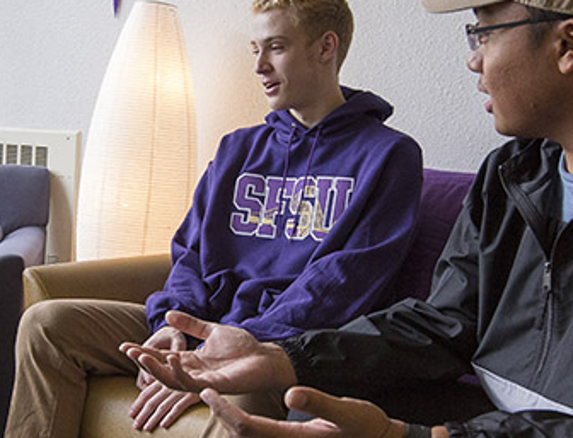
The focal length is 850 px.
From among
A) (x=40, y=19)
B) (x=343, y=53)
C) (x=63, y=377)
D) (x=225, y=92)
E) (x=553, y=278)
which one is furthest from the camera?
(x=40, y=19)

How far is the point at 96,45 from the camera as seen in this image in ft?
9.91

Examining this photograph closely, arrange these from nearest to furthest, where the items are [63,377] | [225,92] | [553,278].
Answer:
[553,278], [63,377], [225,92]

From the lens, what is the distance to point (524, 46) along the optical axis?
1245 mm

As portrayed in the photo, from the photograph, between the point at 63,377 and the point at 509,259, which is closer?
the point at 509,259

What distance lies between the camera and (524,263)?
51.5 inches

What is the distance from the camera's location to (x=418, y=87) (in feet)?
7.38

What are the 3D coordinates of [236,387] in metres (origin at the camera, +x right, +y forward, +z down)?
(-0.08, 1.34, 0.27)

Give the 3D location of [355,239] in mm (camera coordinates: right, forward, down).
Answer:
(141, 1773, 43)

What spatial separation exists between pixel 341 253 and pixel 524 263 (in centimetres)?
49

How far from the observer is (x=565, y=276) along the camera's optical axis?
122 centimetres

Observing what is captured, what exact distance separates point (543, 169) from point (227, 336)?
0.57 m

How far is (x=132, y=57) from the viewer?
2.50 meters

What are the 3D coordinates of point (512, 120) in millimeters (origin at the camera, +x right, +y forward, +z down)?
(331, 1287, -145)

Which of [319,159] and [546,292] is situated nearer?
[546,292]

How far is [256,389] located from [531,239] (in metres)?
0.48

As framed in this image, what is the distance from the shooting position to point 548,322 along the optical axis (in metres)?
1.23

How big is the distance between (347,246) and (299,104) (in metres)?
0.41

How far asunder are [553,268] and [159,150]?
1.49 m

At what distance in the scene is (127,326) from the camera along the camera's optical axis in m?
1.79

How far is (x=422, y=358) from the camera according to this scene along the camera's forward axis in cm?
138

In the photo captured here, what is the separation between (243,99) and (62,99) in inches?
33.8
